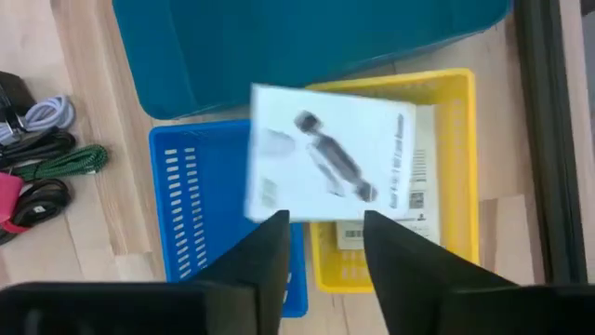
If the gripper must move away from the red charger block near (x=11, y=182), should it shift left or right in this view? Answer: Right
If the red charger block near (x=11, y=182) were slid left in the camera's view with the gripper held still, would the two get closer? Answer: No
